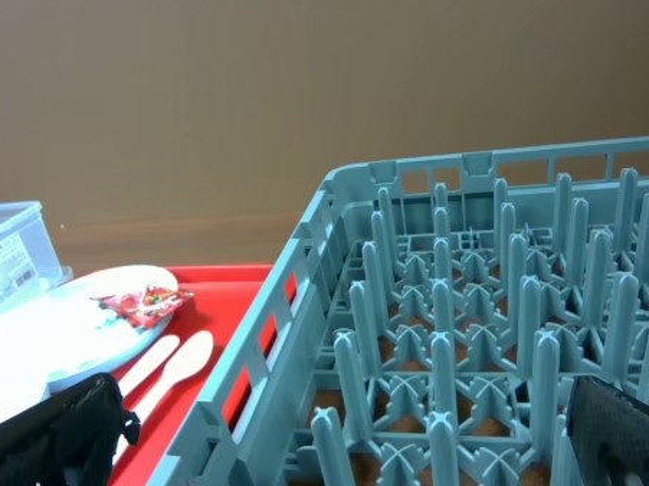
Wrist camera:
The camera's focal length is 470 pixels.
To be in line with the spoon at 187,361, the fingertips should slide 131mm left.
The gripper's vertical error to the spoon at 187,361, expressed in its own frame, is 189mm down.
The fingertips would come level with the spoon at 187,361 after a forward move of 229mm.
